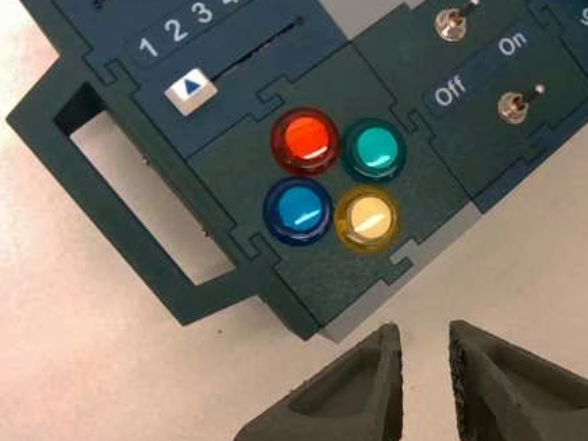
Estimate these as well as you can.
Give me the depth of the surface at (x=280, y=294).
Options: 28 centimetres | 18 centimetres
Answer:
28 centimetres
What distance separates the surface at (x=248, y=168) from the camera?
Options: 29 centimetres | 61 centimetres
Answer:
29 centimetres
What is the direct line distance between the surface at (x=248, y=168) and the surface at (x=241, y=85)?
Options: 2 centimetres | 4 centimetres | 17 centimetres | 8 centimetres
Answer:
4 centimetres
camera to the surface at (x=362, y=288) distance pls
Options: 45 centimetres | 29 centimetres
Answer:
29 centimetres
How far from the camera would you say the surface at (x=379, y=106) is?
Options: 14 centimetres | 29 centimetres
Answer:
29 centimetres
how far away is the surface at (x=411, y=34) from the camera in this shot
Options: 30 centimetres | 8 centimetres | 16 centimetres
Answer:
30 centimetres
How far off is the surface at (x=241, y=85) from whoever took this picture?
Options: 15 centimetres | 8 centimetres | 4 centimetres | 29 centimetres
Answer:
29 centimetres
